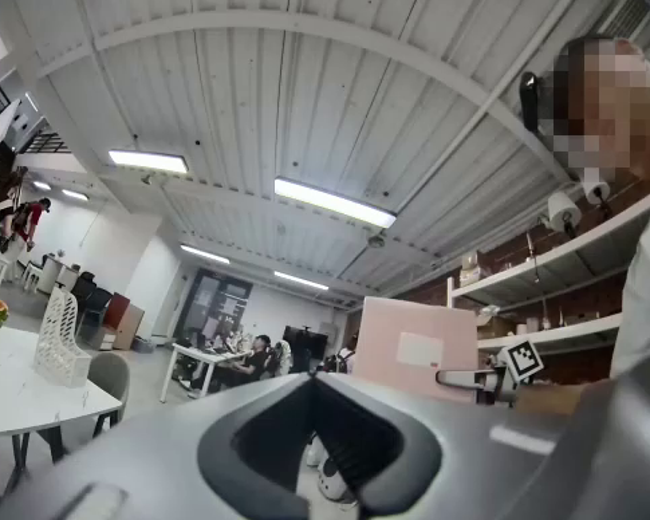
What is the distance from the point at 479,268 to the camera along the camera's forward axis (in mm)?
1393

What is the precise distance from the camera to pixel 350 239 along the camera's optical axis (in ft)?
9.023

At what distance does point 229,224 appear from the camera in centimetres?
347.4

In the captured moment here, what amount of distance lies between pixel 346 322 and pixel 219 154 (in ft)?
14.688

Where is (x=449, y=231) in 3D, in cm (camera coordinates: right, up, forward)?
(162.6, 38.9, 245.3)

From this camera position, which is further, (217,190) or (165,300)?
(165,300)

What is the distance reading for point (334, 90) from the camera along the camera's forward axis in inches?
52.50

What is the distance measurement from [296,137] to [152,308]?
4769mm

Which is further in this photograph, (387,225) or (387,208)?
(387,208)

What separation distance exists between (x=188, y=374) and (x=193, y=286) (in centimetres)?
266.5

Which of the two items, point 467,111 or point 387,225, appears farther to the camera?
point 387,225

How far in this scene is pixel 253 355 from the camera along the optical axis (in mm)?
2781

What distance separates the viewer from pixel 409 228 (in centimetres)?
261.7

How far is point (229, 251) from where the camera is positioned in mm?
4358

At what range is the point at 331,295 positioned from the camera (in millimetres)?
4947

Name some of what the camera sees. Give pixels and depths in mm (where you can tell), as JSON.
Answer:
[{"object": "folder", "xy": [417, 346], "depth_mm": 348}, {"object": "file holder", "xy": [59, 335]}]

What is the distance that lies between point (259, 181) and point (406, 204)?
1.797 meters

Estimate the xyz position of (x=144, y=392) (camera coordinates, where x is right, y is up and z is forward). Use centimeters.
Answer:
(-225.3, -164.4, 166.3)
